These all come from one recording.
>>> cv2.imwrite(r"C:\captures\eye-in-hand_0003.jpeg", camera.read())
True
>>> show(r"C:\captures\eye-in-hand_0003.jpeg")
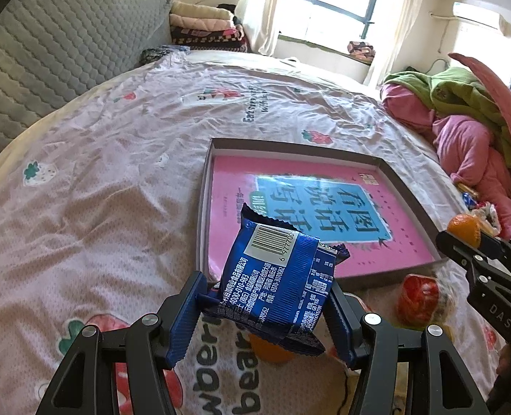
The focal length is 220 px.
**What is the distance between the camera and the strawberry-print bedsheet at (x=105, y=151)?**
0.280 m

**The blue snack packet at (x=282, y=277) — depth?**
0.095 m

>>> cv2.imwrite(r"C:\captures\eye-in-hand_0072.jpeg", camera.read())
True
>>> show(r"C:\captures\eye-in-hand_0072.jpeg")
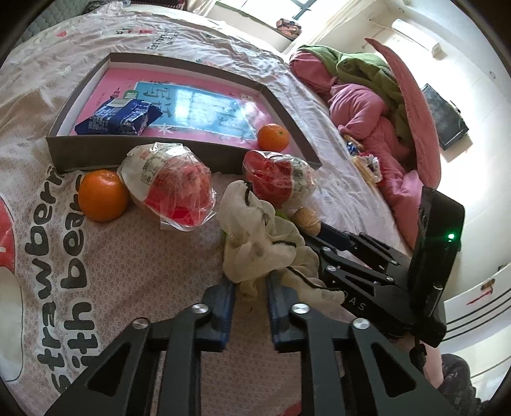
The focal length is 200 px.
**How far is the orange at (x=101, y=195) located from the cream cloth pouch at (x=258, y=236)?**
0.101 m

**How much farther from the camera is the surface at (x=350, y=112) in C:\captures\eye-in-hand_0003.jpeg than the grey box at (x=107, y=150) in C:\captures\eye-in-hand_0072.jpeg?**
0.509 m

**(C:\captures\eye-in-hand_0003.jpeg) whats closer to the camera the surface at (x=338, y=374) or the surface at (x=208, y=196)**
the surface at (x=338, y=374)

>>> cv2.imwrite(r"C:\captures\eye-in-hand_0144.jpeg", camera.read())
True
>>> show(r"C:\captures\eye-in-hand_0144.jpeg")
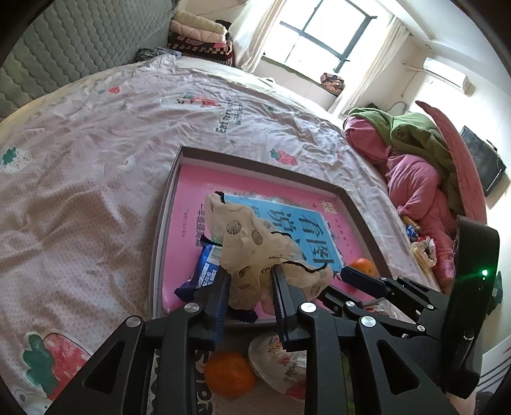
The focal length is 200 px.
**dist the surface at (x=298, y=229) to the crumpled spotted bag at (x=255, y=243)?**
0.156 m

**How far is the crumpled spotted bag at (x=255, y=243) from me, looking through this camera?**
0.124 m

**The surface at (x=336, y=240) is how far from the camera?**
0.284 m

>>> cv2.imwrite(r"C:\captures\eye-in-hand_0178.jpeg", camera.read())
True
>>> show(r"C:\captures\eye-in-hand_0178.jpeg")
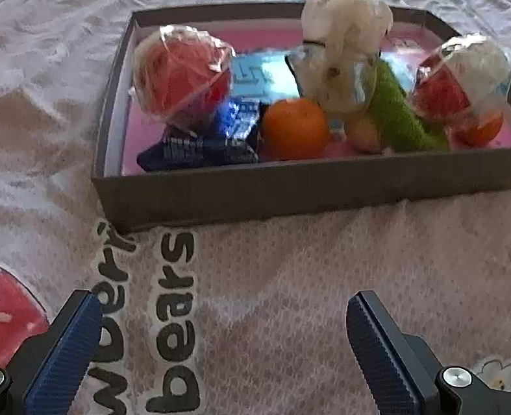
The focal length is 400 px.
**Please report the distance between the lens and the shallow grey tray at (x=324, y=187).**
0.199 m

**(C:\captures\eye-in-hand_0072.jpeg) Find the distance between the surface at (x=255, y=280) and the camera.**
0.111 m

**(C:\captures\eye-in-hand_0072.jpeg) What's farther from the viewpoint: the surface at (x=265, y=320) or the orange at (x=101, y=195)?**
the surface at (x=265, y=320)

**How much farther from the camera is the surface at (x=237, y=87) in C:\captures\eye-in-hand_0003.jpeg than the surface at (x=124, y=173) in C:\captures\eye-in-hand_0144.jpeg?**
0.378 m

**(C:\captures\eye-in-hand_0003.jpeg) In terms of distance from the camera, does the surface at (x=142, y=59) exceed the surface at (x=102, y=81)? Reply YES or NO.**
YES

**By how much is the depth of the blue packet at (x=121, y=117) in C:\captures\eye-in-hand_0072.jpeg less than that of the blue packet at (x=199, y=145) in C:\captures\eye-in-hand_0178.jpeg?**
0.080 m

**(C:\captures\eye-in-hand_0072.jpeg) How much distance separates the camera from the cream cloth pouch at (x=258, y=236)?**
0.110 m

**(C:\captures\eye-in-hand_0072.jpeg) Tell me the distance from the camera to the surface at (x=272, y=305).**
0.084 m

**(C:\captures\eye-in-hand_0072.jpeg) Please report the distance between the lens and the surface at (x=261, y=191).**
0.167 m

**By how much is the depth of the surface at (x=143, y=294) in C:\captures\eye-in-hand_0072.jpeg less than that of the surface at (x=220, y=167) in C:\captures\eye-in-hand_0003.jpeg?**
0.198 m

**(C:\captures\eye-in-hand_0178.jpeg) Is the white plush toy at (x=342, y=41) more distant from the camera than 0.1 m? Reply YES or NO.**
YES

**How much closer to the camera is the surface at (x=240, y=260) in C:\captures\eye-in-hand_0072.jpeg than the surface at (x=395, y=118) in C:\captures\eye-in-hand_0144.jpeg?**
0.616 m

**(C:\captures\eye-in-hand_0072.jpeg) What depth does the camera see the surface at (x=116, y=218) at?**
0.111 m

